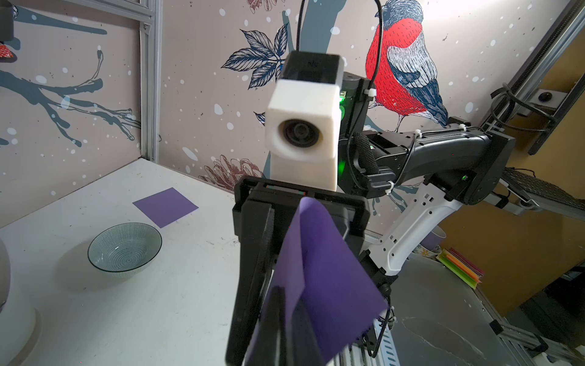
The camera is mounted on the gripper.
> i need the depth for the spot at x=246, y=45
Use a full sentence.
The range from the camera to the spot at x=246, y=45 is 59.9 centimetres.
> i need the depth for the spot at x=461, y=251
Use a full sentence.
The range from the camera to the spot at x=461, y=251 is 84.9 centimetres.
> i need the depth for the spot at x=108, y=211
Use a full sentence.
The range from the camera to the spot at x=108, y=211 is 51.2 centimetres.
